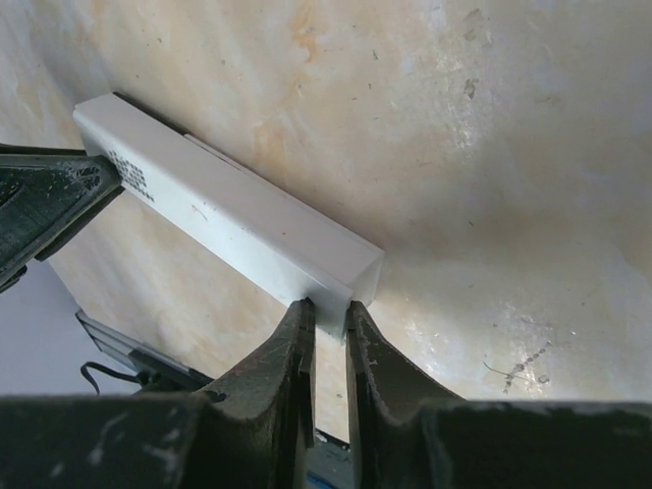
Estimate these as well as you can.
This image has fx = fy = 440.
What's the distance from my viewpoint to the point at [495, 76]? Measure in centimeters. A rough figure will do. Its depth is about 9 cm.
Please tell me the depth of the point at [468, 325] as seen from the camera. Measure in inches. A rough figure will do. Maybe 5 in.
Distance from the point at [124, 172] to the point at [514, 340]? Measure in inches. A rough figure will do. Somewhere around 7 in.
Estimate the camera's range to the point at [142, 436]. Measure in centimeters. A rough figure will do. It's 3 cm away.
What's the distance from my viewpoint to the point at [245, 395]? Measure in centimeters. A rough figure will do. 7 cm.
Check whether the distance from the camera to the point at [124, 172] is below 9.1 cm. nope
